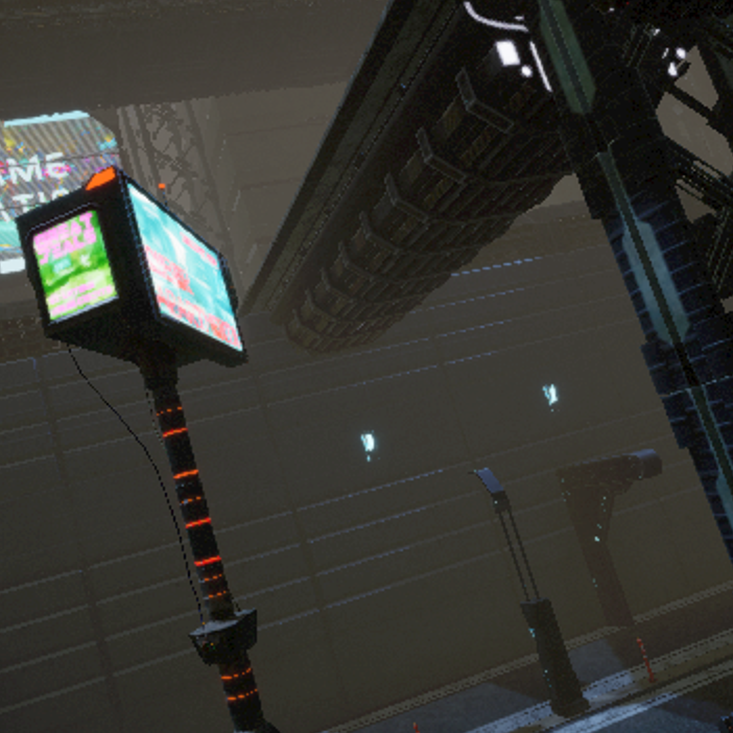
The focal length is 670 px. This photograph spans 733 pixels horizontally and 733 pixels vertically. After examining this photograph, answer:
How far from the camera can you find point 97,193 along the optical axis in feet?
19.4

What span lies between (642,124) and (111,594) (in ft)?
51.3

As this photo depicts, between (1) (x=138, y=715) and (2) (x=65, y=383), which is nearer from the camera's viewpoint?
(1) (x=138, y=715)

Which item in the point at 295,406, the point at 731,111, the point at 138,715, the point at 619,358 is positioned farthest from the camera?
the point at 619,358

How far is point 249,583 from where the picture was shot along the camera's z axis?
17.9 metres

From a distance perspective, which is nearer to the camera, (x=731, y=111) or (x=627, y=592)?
(x=731, y=111)

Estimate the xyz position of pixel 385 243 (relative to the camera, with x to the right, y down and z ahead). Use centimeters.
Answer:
(26, -238, 1356)

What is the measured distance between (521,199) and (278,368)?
9636mm

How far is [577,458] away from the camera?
22982 mm

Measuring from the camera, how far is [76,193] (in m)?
5.94

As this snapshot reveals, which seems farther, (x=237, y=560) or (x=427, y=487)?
(x=427, y=487)

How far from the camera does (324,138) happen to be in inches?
479

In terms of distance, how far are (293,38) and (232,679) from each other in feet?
84.0

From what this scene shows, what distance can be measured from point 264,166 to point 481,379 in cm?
1802

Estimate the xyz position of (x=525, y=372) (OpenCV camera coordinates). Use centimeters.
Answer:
(499, 30, 2318)

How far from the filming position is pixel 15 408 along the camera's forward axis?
1688 cm

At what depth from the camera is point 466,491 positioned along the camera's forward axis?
2125 cm

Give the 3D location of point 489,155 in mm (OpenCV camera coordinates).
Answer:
(1769, -3179, 10903)

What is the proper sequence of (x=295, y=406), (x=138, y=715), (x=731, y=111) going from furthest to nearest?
(x=295, y=406), (x=138, y=715), (x=731, y=111)

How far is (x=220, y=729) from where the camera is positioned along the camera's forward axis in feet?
55.0

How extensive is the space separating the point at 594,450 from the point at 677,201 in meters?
15.9

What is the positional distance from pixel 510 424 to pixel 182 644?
1219 cm

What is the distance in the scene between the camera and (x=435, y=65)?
10.4m
